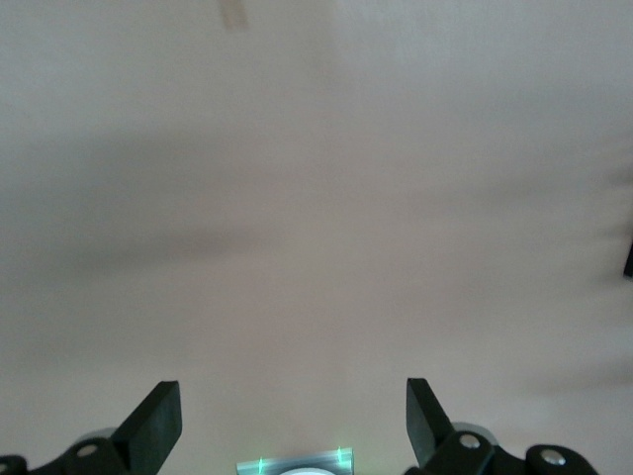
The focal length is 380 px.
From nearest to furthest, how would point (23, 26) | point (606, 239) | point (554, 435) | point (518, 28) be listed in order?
1. point (23, 26)
2. point (518, 28)
3. point (606, 239)
4. point (554, 435)

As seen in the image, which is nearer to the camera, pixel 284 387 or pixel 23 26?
pixel 23 26

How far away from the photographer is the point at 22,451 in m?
0.571

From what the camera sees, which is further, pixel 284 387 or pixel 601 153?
pixel 284 387

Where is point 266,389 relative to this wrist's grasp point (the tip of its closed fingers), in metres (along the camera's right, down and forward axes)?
(-0.069, 0.159, 0.408)

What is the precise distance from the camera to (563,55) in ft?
1.395

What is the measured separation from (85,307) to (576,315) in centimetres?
69.6

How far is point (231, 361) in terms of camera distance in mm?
545

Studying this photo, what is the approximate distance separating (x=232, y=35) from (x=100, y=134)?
0.578ft

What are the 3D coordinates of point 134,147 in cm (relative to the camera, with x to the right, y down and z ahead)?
(-20.3, -10.3, 41.7)

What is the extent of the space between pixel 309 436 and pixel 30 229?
49.5cm

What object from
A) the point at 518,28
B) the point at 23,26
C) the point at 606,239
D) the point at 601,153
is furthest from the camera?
the point at 606,239

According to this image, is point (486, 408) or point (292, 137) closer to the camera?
point (292, 137)

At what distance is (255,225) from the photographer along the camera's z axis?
1.533ft

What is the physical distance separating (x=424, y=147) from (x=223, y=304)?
32.2 cm

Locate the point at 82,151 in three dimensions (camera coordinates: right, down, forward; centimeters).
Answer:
(-25.8, -9.8, 41.4)

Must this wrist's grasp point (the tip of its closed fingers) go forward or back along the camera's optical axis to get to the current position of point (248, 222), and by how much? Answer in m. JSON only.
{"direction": "forward", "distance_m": 0.301}

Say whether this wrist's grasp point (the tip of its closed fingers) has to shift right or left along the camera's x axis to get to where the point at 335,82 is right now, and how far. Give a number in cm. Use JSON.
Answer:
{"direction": "right", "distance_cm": 2.8}

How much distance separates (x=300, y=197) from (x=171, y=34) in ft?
0.701

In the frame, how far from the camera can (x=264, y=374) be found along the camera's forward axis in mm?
561

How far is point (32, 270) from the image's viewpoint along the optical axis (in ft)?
1.512

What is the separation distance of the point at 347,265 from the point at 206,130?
23.8 cm

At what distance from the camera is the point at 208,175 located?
43.8 cm

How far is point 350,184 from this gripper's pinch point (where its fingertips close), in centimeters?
32.6

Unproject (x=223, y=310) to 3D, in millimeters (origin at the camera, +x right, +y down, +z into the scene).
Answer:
(-129, 91, 510)

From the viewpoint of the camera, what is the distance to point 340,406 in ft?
1.973

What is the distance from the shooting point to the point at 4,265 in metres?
0.454
